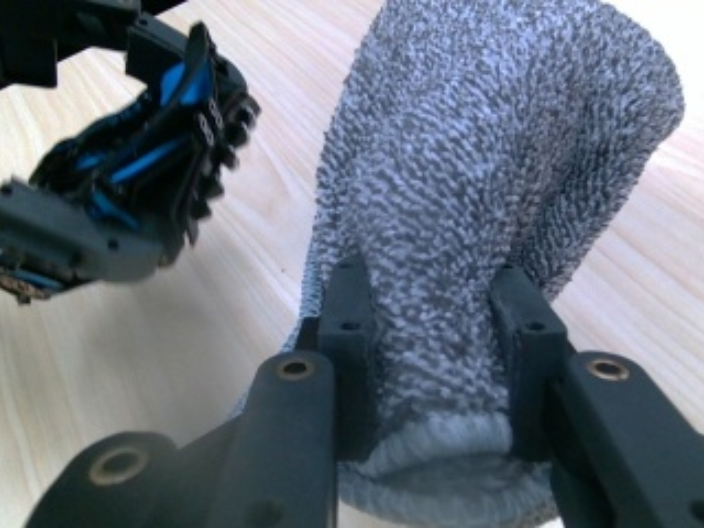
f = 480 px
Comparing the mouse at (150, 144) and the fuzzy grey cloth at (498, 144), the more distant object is the mouse.
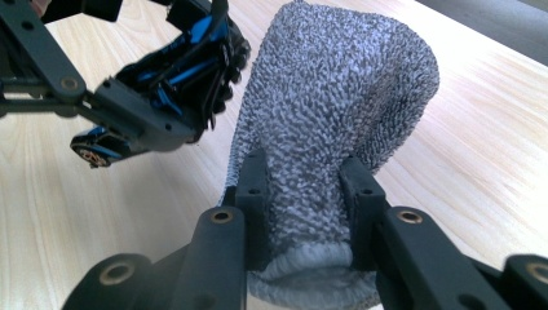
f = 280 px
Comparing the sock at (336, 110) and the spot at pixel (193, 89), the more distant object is the spot at pixel (193, 89).
